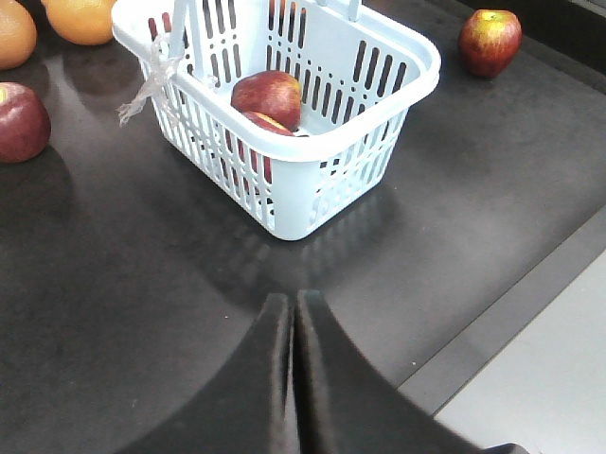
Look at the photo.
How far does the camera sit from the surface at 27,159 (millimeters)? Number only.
497
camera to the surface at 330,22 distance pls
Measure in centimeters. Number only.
46.7
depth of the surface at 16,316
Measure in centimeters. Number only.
38.8
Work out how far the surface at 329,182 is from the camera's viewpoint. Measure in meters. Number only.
0.397
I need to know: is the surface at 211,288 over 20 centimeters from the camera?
yes
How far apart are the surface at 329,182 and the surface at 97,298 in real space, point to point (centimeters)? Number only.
22.2
